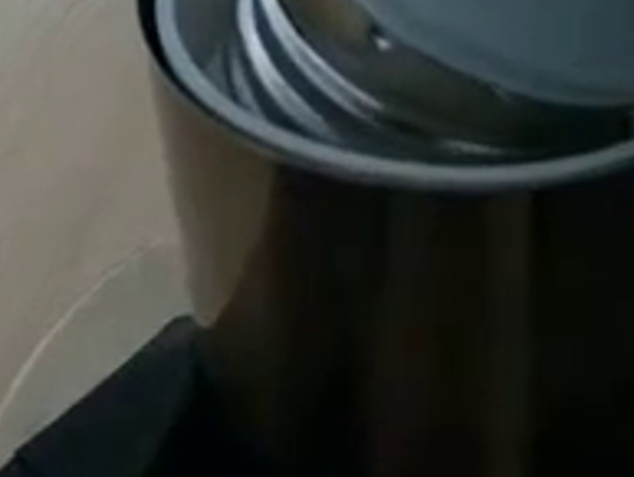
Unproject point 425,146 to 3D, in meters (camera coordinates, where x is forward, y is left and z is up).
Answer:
(0.063, -0.006, 0.006)

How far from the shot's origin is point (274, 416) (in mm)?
82

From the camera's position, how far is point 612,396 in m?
0.077

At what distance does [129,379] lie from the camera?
9.1cm

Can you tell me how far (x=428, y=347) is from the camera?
6.9cm

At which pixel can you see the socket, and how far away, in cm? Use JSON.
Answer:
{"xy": [428, 379], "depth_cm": 7.1}

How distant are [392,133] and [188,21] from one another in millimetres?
17

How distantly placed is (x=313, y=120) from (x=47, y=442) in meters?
0.032

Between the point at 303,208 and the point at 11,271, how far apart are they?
0.336 ft

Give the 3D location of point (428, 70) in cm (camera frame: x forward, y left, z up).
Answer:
(6.2, -0.7, 1.0)

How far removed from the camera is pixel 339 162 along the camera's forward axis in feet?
0.202

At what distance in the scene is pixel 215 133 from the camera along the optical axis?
0.065m

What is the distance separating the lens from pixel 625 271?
67 mm

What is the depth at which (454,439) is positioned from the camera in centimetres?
7.6

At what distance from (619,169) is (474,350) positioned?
0.052 ft
